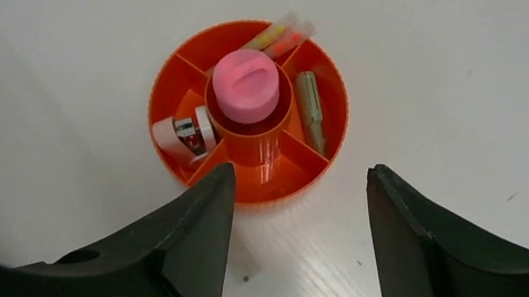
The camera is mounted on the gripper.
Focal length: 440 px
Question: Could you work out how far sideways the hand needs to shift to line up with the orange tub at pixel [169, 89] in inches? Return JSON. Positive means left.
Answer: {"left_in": 4.2}

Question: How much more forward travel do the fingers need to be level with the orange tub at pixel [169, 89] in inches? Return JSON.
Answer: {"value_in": 6.3}

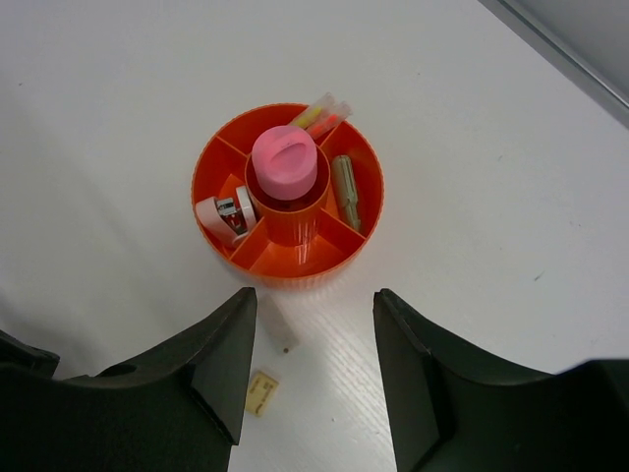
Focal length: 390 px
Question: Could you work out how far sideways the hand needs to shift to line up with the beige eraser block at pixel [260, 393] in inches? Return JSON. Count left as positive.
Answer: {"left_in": 2.0}

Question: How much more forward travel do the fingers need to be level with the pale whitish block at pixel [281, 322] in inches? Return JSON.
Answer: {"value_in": 3.8}

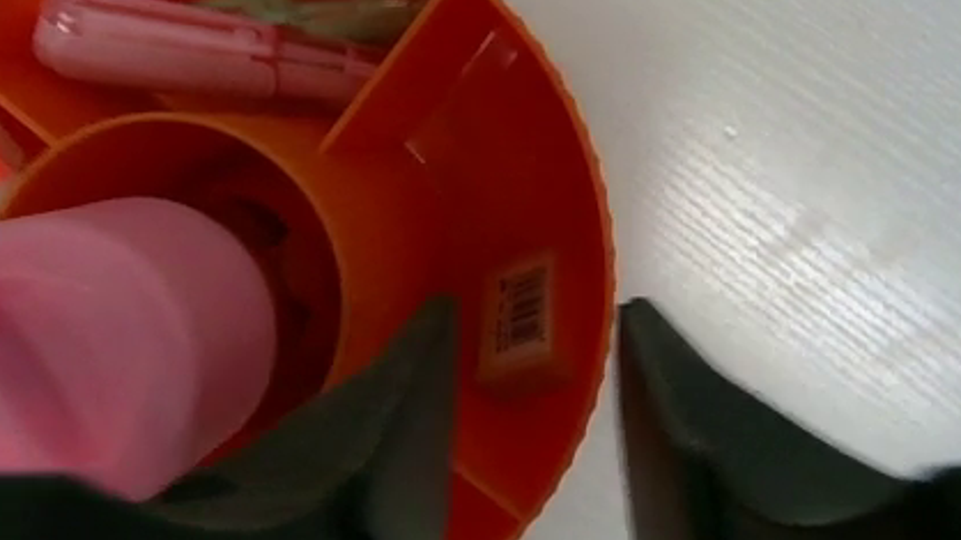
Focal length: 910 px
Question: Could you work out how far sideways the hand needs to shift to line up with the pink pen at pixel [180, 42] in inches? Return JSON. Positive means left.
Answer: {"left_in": 2.9}

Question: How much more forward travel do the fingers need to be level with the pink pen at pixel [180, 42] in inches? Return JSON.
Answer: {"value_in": 2.5}

